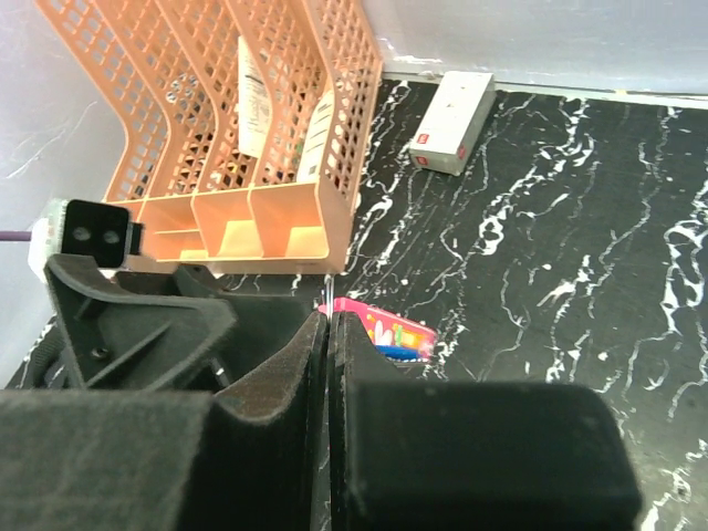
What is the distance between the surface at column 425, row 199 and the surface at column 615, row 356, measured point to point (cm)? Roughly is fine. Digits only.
24
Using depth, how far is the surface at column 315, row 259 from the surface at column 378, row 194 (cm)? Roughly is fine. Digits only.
11
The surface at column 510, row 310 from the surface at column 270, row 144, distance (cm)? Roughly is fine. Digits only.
32
